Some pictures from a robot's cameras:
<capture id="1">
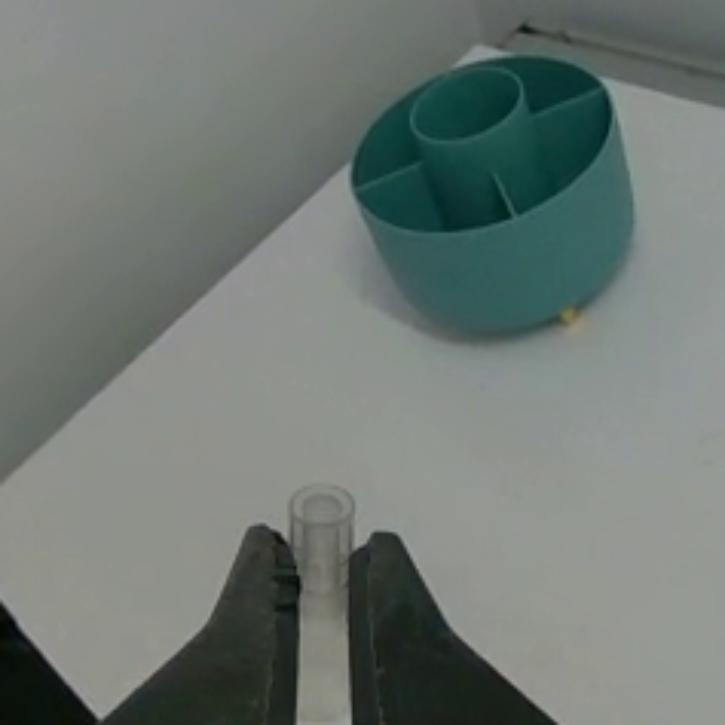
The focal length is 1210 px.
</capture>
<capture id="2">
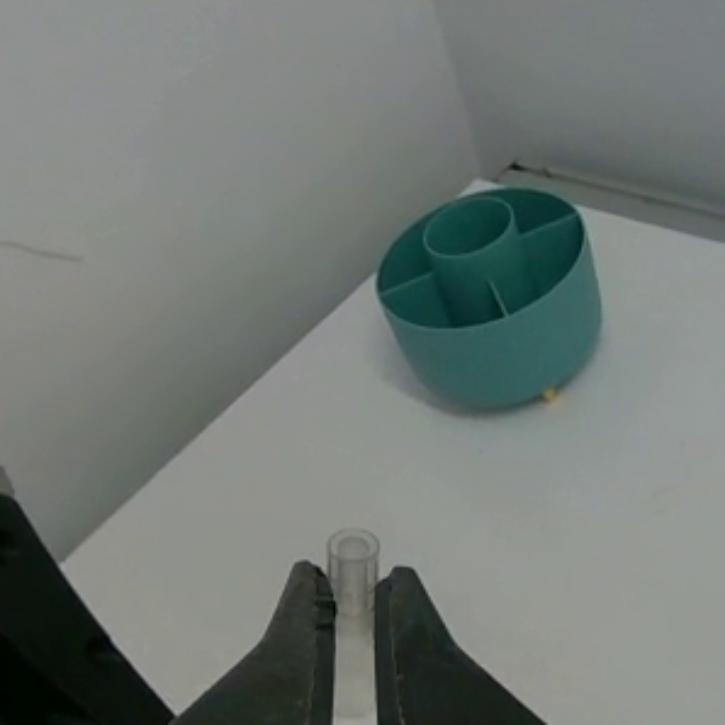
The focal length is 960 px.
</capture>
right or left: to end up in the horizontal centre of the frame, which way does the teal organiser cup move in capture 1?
Left.
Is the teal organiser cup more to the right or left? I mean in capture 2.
Right.
